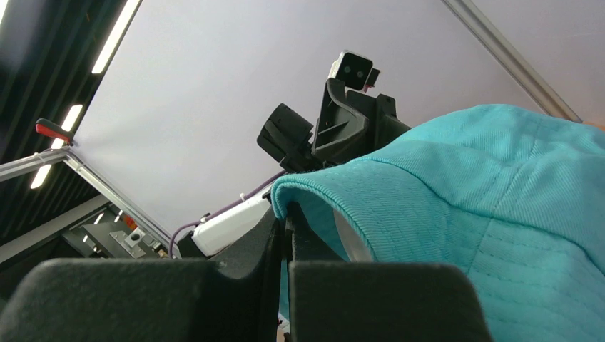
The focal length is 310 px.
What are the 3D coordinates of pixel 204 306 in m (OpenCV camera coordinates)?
(-0.011, 0.015, 0.034)

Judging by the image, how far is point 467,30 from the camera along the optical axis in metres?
0.65

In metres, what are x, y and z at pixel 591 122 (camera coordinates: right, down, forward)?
(0.588, -0.094, 0.611)

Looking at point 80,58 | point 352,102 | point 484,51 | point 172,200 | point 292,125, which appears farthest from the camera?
point 80,58

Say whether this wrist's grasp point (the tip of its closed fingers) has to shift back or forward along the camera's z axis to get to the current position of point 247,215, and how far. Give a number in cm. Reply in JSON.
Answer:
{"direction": "forward", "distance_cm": 35.1}

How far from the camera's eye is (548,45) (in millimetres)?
518

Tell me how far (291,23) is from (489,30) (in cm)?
42.5

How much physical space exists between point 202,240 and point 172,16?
22.65 inches

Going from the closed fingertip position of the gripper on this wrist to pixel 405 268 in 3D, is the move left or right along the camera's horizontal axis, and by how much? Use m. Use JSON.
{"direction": "right", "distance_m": 0.018}

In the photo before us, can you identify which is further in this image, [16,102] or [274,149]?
[16,102]

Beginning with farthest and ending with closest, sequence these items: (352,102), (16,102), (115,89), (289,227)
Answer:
(16,102), (115,89), (352,102), (289,227)

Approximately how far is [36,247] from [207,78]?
4.54 m

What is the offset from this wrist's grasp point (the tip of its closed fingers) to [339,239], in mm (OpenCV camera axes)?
(27, 18, 12)

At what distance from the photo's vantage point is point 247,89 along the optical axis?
795 millimetres

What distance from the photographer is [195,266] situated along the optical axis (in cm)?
3.4

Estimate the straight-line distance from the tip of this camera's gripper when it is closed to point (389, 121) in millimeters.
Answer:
221

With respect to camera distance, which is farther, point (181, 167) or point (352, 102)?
point (181, 167)

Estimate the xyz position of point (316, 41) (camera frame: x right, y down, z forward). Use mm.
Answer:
(40, -300, 719)

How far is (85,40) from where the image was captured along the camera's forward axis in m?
2.30

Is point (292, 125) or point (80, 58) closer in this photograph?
point (292, 125)

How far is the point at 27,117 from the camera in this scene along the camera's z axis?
7.794 ft

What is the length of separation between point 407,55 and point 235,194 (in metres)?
0.59

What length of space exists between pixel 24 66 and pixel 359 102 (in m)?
2.61

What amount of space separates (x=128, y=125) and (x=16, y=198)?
340.9 centimetres

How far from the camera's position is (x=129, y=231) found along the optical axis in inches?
41.89

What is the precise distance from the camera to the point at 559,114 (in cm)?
65.7

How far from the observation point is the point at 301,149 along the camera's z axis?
1.433 feet
